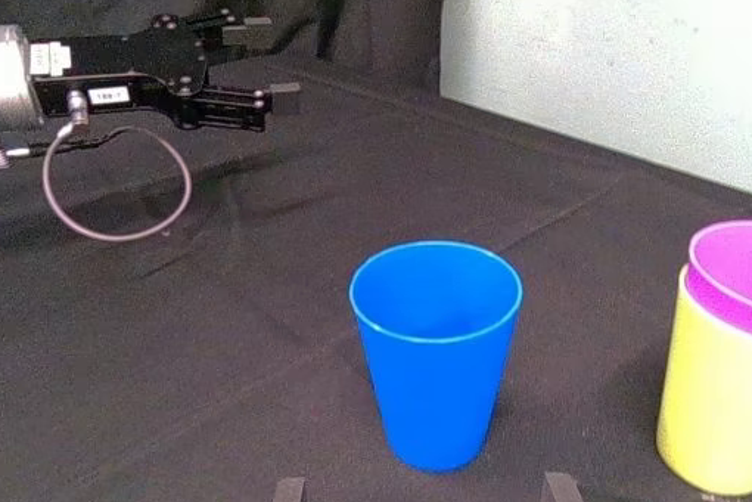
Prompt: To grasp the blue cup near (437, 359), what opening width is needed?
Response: 0.056 metres

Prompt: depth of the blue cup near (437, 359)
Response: 0.198 metres

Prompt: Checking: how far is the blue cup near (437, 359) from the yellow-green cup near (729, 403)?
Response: 0.103 metres

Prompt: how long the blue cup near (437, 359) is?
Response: 0.094 metres

